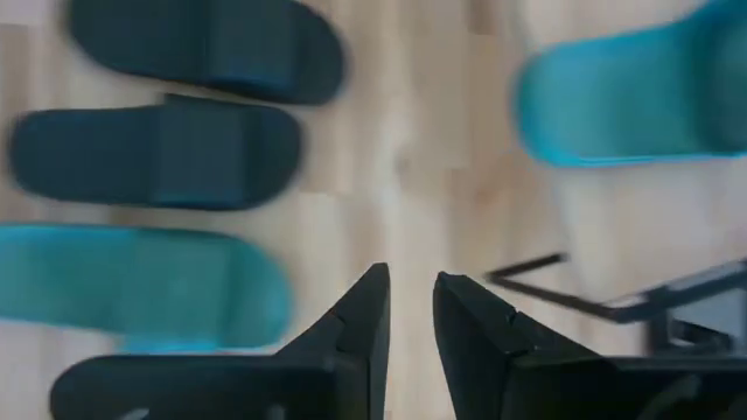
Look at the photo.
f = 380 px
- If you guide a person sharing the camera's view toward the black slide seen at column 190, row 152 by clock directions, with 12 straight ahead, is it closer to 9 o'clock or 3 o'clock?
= 9 o'clock
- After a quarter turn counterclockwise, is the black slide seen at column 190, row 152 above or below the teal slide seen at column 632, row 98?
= below
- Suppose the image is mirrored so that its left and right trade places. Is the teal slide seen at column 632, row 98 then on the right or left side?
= left
